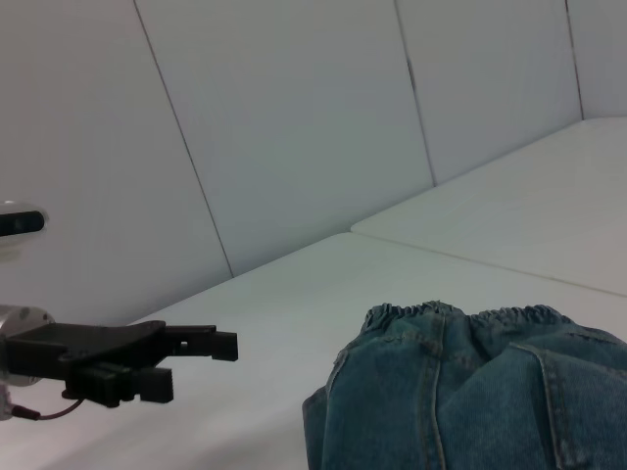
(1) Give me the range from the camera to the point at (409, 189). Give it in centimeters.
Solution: Maybe 101.5 centimeters.
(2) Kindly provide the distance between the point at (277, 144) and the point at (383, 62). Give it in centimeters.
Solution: They're about 21.9 centimeters apart.
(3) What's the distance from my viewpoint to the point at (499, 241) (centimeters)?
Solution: It's about 72.8 centimeters away.
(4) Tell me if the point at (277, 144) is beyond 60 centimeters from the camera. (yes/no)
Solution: yes
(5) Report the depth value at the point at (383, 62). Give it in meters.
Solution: Close to 0.949 meters.
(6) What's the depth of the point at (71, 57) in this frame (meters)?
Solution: Around 0.773 meters.
